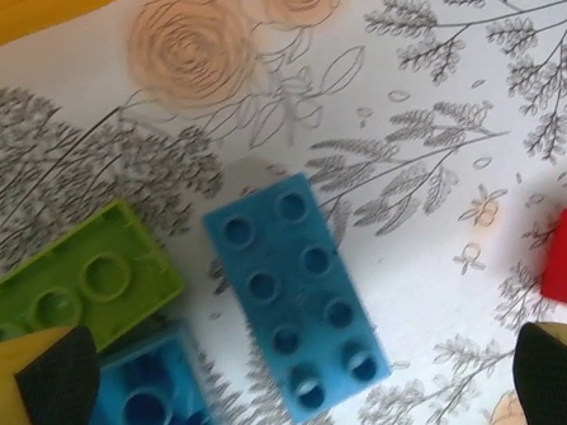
Edge to edge, the blue brick @ x=294, y=293 spans three centimetres.
From one end to the other, the blue brick @ x=294, y=293 is roughly six centimetres.
Looking through the camera, the blue brick @ x=294, y=293 is about fourteen centimetres away.
The distance from the camera to the lime brick @ x=51, y=291 comes out to thirteen centimetres.
In the real scene, the lime brick @ x=51, y=291 and the blue brick @ x=294, y=293 are separated by seven centimetres, point to point.
